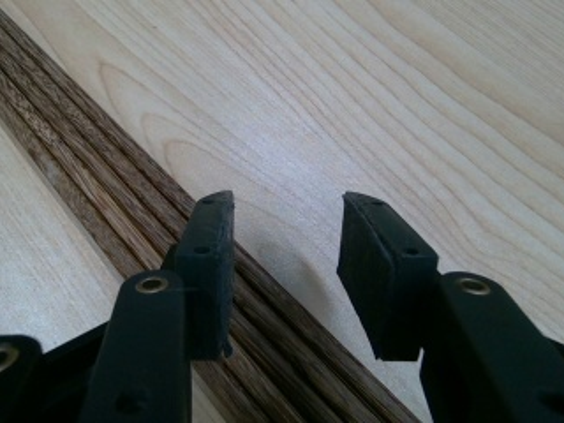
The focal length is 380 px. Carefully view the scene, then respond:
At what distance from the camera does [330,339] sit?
11.2 cm

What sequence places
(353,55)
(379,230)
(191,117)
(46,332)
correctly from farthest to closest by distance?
(353,55) > (191,117) > (46,332) > (379,230)

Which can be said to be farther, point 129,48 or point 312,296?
point 129,48

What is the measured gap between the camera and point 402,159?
144 mm

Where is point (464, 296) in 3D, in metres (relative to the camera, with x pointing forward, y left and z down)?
(0.068, -0.031, 0.015)

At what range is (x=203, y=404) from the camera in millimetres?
102

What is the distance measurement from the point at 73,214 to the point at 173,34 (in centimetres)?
8.6

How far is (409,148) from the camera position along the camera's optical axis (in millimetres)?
146

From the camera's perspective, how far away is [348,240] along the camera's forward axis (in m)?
0.097

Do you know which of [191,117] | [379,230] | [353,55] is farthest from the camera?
[353,55]

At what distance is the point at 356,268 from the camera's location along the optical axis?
3.60 inches

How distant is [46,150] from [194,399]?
0.095 m

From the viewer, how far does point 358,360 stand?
0.370ft

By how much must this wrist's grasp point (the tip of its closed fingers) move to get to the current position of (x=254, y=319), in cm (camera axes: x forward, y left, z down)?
(-0.2, 0.9, 2.3)

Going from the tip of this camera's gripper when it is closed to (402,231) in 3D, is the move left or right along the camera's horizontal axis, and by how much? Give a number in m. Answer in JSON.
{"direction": "right", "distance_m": 0.024}

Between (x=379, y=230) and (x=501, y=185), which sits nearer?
(x=379, y=230)

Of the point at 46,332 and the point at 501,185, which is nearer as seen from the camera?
the point at 46,332

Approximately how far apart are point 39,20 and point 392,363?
18.6cm

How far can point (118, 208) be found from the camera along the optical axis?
0.392 feet

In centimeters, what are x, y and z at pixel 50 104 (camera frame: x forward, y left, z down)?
(13.3, 8.4, -3.9)

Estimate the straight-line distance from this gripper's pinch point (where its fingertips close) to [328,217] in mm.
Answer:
24

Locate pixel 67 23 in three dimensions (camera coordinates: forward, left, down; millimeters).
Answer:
(152, 89, -78)

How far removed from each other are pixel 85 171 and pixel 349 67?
0.110 meters

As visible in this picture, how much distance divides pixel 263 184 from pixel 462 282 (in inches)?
2.98

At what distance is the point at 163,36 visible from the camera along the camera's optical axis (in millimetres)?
155

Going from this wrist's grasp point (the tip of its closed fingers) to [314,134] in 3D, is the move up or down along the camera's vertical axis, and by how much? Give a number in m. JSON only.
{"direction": "up", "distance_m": 0.037}
